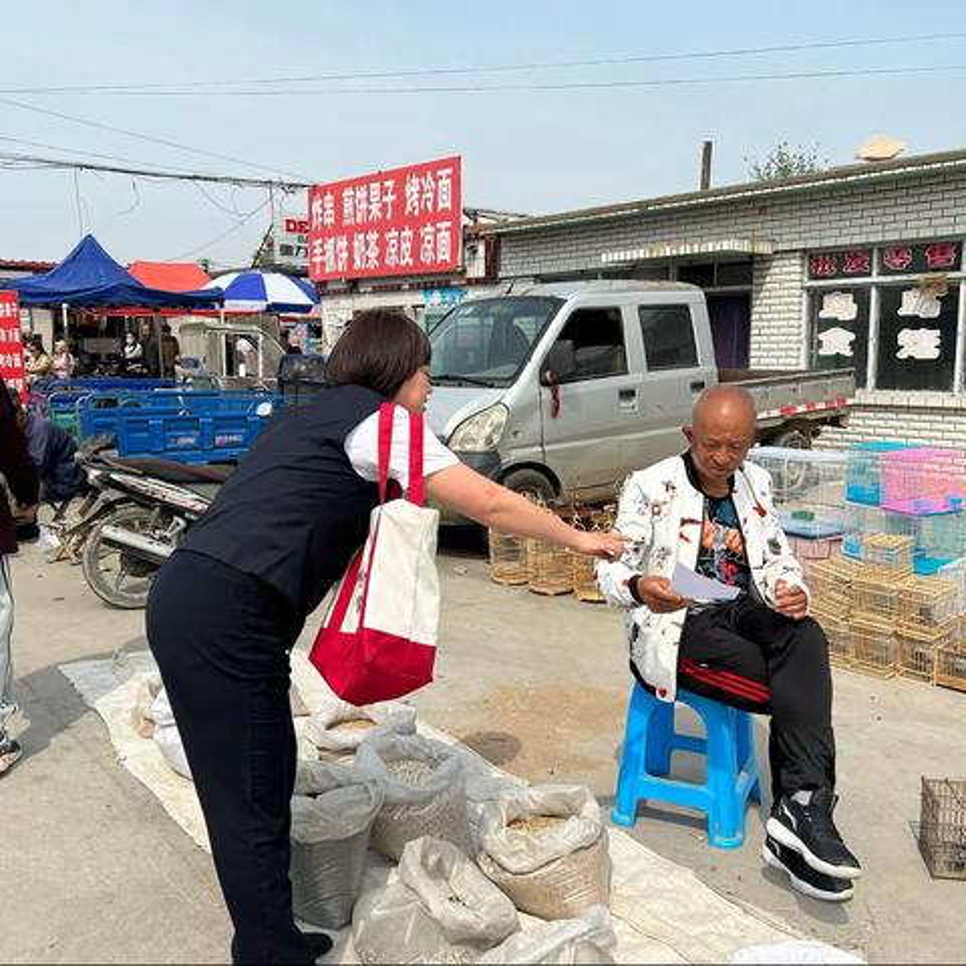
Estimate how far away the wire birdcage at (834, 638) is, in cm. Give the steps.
Endpoints: (821, 605), (845, 665)
True span: about 35.1 cm
Apparent span = sqrt((845 - 821)^2 + (665 - 605)^2) = 65 px
Focal length: about 950 px
Depth = focal length * true span / apparent span = 950 * 35.1 / 65 = 513.0 cm
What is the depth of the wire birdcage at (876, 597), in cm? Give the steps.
Endpoints: (850, 589), (900, 602)
True span: about 27.3 cm
Apparent span = sqrt((900 - 850)^2 + (602 - 589)^2) = 52 px
Depth = focal length * true span / apparent span = 950 * 27.3 / 52 = 498.8 cm
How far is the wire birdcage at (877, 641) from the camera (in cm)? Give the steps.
Endpoints: (872, 615), (872, 674)
True span: about 31.1 cm
Apparent span = 674 - 615 = 59 px
Depth = focal length * true span / apparent span = 950 * 31.1 / 59 = 500.8 cm
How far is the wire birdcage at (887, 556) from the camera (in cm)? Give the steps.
Endpoints: (861, 553), (914, 553)
True span: about 28.8 cm
Apparent span = 914 - 861 = 53 px
Depth = focal length * true span / apparent span = 950 * 28.8 / 53 = 516.2 cm
